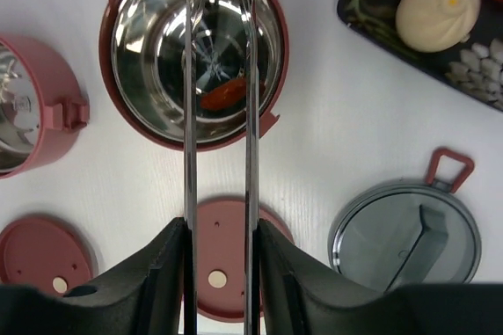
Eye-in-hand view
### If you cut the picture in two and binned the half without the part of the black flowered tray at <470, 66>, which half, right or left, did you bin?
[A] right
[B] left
[B] left

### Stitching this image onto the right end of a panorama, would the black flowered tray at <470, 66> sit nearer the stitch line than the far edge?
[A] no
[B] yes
[A] no

